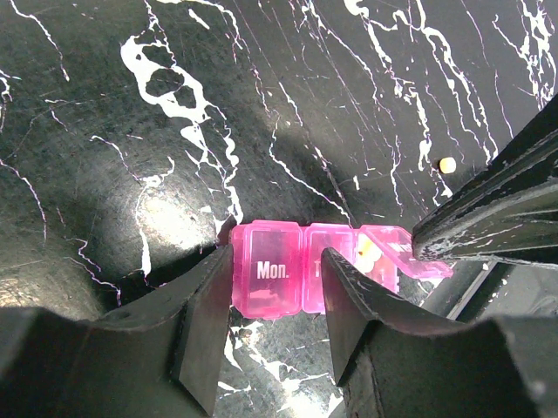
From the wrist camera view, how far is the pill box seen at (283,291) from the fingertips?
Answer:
0.6 inches
